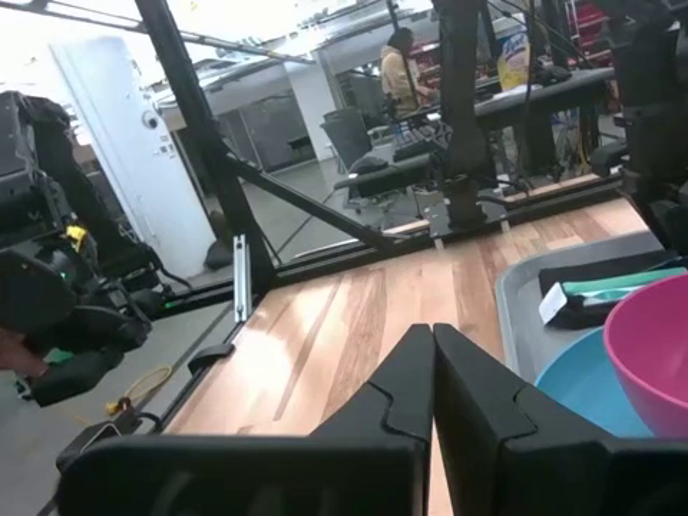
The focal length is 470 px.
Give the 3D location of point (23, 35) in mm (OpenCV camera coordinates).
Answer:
(-2512, -1757, 3891)

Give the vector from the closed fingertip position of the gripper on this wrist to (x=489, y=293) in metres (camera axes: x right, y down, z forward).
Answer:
(0.153, 0.023, 0.432)

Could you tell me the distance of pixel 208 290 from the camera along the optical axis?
2.994ft

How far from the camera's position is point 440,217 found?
2.525ft

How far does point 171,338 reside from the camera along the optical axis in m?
0.779

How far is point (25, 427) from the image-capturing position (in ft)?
9.182

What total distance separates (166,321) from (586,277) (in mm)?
721

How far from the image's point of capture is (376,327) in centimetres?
56.2

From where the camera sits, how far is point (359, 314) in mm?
610

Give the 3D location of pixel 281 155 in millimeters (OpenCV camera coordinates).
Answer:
(-650, -1091, 5042)

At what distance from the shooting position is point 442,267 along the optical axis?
669 millimetres

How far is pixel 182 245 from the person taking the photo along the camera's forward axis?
4263 mm

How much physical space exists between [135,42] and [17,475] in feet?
10.542

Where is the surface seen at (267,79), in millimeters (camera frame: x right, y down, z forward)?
(-772, -1826, 4849)

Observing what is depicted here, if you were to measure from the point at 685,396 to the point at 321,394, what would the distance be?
0.310 meters

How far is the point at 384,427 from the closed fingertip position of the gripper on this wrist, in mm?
50

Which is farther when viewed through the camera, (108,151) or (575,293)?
(108,151)

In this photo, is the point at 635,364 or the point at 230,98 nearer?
the point at 635,364

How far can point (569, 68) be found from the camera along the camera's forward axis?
130.2 centimetres

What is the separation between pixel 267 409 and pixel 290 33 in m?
4.923

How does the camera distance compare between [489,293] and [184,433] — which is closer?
[184,433]

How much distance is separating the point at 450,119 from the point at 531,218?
0.709 ft

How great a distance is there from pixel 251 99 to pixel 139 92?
1.224m

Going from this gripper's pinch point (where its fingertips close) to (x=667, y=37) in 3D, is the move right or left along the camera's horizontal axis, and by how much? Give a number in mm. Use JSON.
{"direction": "right", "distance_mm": 232}

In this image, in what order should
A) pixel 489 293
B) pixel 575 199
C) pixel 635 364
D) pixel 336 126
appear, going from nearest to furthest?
pixel 635 364, pixel 489 293, pixel 575 199, pixel 336 126

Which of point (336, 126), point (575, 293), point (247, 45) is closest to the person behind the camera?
point (575, 293)

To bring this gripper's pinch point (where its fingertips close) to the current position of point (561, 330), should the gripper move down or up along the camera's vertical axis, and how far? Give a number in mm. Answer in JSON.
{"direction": "down", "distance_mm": 48}
